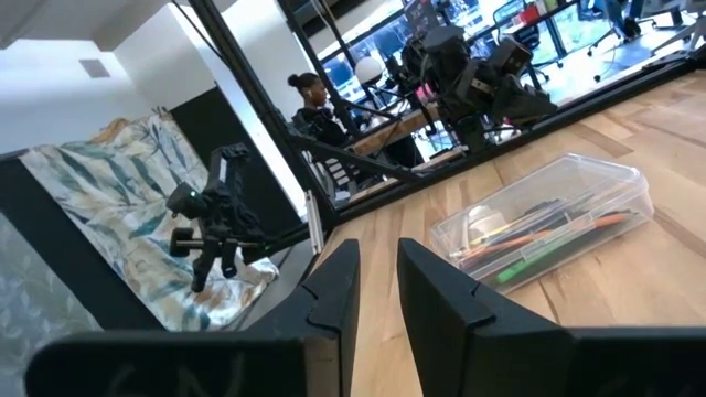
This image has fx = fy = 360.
What's the difference between how far the spot at (x=109, y=111) is and how far the spot at (x=18, y=184) is from the camera? -> Roughly 0.9 m.
Work out how far the spot at (x=538, y=130) is from the camera's viewpoint. -> Roughly 0.7 m.
Seen from the camera, which is farther off, the spot at (x=179, y=35) or the spot at (x=473, y=326)? -> The spot at (x=179, y=35).
What's the spatial distance between the spot at (x=538, y=130) and the spot at (x=179, y=35)? -> Roughly 3.8 m.
So which is further, the spot at (x=340, y=227) or the spot at (x=109, y=122)? -> The spot at (x=109, y=122).
How far is the spot at (x=340, y=227) located from the spot at (x=109, y=111)? -> Roughly 3.5 m.
